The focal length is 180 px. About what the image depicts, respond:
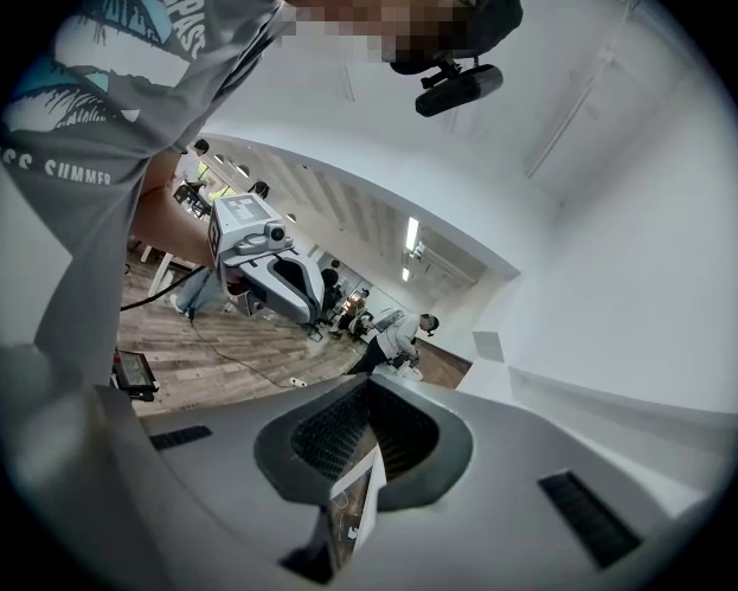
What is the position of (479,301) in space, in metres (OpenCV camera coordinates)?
(1.505, 0.084, 2.232)

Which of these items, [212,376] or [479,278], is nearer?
[212,376]

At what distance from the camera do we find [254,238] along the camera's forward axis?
19.0cm

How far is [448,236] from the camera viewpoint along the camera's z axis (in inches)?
52.78

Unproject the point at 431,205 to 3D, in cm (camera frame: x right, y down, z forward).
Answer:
(47.2, -67.5, 122.2)

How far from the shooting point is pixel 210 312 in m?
1.794

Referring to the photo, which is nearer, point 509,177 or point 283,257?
point 283,257

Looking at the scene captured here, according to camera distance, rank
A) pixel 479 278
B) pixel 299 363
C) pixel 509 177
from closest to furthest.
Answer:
pixel 509 177 < pixel 299 363 < pixel 479 278

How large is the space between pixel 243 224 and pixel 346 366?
143.06 inches

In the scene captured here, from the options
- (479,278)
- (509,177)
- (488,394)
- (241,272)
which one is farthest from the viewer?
(479,278)

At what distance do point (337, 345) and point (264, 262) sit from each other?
4.332 metres

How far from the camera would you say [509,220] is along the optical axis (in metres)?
1.098

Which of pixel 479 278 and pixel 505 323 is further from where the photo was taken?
pixel 479 278

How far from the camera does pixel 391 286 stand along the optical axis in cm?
533.0

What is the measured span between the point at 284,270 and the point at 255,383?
1809 millimetres

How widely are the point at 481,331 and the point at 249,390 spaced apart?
198.3 centimetres

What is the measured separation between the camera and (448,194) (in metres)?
1.211

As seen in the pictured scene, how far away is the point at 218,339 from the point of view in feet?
5.092

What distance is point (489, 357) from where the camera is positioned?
1082 mm

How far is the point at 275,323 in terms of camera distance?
9.719 ft

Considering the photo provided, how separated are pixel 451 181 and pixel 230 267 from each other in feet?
5.247

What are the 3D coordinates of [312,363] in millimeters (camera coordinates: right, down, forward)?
(-892, 1065, 2654)

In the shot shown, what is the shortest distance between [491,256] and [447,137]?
1.210m
